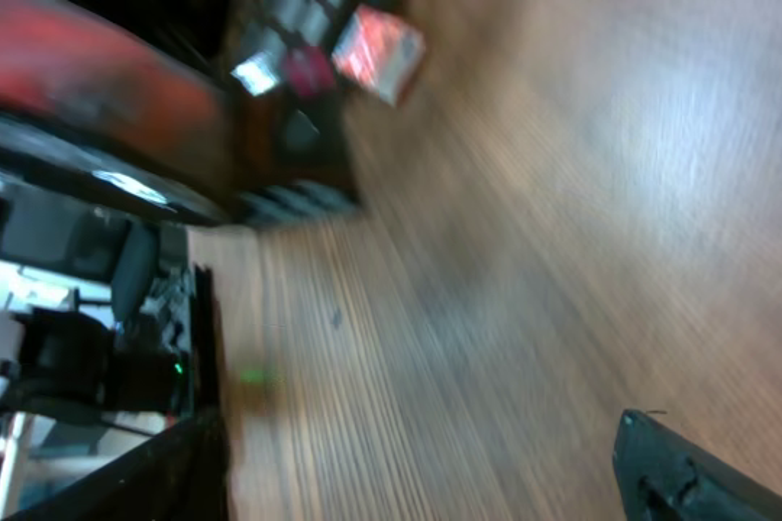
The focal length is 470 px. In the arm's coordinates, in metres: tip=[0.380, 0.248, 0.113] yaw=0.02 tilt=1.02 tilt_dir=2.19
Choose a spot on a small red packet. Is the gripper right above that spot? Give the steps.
Small red packet: pixel (383, 45)
Where the gripper would land: (641, 431)
Gap right in the image ≈ -0.134 m
Gap up in the image ≈ 0.264 m
Image right, in the arm's axes = (cos(yaw), sin(yaw)) = (cos(0.02), sin(0.02)) = (1.000, 0.020)
Image up, in the arm's axes = (-sin(yaw), cos(yaw)) = (-0.020, 1.000)
Move = gap right * image right + gap up * image up = -0.134 * (1.000, 0.020) + 0.264 * (-0.020, 1.000) = (-0.139, 0.261) m
Goal = tip + move = (0.380, 0.248) + (-0.139, 0.261) = (0.241, 0.509) m
Length of the move = sqrt((-0.139)^2 + 0.261^2) = 0.296 m
Lined up (within 0.02 m)? 0.296 >= 0.02, so no
